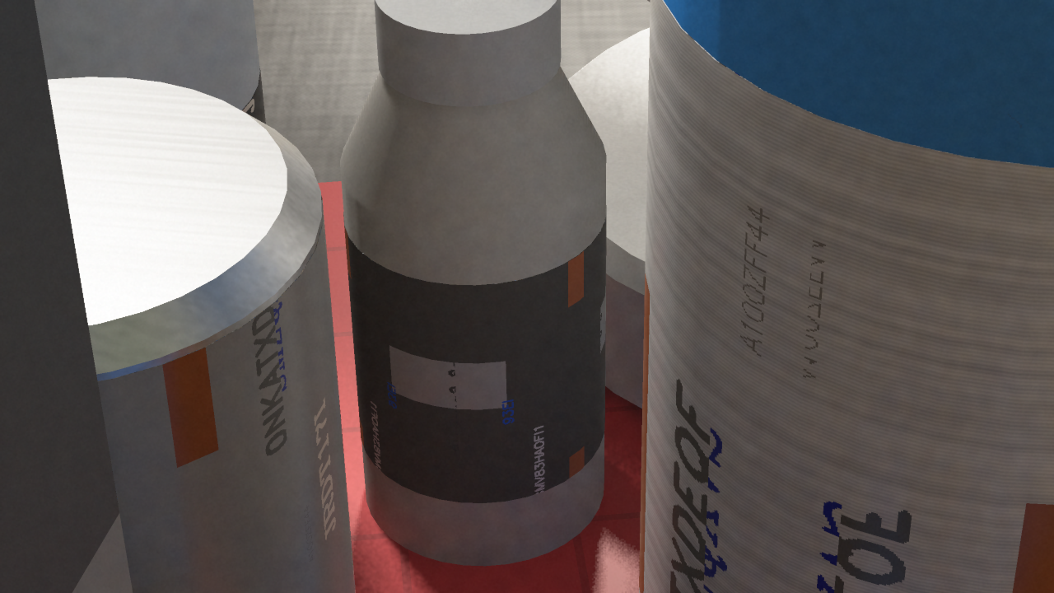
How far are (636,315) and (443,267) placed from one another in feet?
0.22

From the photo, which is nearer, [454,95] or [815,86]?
[815,86]

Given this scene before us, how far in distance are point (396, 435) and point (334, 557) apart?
0.09 metres

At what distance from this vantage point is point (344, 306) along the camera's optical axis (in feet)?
1.50

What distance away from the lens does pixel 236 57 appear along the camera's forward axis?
0.35 m

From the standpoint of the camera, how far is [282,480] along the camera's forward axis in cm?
27.0

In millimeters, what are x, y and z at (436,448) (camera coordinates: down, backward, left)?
(26, -376, 16)

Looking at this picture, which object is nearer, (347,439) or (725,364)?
(725,364)

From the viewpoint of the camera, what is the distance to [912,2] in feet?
0.67

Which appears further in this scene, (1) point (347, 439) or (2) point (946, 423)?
(1) point (347, 439)

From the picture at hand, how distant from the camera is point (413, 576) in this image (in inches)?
15.29

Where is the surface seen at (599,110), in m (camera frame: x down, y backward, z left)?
(-0.039, -0.451, -0.015)

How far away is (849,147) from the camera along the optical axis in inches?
8.47

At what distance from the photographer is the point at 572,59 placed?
0.54m

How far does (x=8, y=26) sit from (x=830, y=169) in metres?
0.08

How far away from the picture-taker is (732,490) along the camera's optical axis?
0.25m

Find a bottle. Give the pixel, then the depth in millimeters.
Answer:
(477,283), 354 millimeters

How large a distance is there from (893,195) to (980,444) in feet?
0.10
